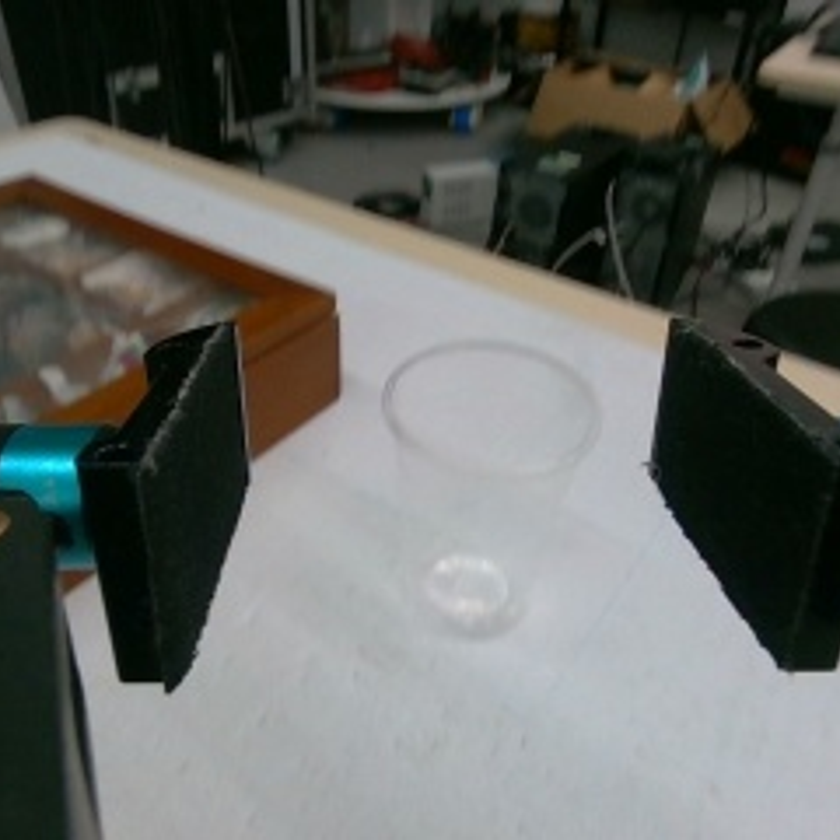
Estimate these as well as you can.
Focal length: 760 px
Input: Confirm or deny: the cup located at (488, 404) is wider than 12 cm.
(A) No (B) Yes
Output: (A) No
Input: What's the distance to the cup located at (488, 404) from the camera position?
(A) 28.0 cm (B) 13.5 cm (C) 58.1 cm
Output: (A) 28.0 cm
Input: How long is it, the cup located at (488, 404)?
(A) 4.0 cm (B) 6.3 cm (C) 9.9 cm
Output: (C) 9.9 cm
